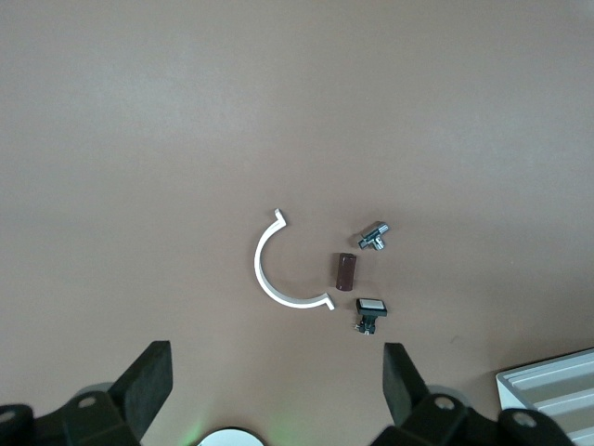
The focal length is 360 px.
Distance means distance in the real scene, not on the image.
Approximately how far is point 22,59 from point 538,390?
103.6 centimetres

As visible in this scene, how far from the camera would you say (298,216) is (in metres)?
0.621

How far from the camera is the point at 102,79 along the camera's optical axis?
569 mm

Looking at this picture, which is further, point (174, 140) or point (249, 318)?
point (249, 318)

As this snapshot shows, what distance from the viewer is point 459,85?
1.909 feet

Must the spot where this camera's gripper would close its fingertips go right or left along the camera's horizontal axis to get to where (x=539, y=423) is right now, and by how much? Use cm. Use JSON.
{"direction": "right", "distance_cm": 7.4}

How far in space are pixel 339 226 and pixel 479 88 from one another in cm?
32.1

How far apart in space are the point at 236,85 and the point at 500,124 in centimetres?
44.1

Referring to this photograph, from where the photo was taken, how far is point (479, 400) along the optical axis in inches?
27.73

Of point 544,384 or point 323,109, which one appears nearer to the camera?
point 323,109

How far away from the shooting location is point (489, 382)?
27.44 inches

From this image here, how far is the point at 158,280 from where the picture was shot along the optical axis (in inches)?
25.21

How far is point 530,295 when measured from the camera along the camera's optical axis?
0.661 metres

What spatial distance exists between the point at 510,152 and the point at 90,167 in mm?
709

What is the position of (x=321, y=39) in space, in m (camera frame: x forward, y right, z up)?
(0.563, 0.034, 0.295)

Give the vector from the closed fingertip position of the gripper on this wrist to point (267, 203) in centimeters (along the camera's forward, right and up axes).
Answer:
(45.2, -4.5, 10.1)

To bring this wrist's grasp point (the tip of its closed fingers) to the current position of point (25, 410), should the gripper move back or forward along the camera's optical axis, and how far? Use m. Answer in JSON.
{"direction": "back", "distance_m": 0.064}

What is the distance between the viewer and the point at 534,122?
596mm

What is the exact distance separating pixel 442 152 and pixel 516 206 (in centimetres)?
16.7

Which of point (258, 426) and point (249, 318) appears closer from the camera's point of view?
point (249, 318)

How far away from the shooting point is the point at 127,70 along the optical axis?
567 mm

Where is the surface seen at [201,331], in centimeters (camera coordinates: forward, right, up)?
(66.2, -18.1, -19.2)

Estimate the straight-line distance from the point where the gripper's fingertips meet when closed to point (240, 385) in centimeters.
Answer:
58.5

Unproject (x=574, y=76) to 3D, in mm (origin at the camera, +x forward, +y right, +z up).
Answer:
(582, 448, 245)

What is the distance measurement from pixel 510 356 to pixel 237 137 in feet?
2.137
